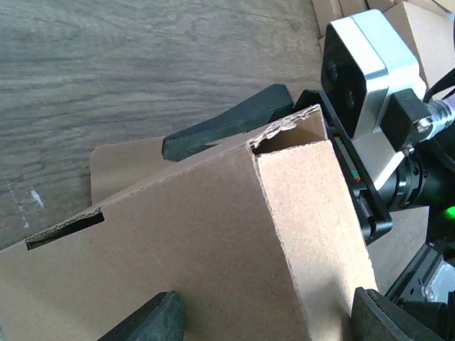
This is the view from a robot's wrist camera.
Q1. If I wanted my jaws lined up with the box located at x=246, y=228, how far would I slide sideways? Tell me briefly.
A1. 0.005 metres to the left, approximately.

Q2. From the camera, how far is the box located at x=246, y=228? Tell me briefly.
A2. Around 0.078 metres.

Q3. Vertically, in the tool's frame, how far is it from the tool tip's line to the box located at x=246, y=228? Tell me briefly.
A3. 0.031 metres up relative to the gripper axis.

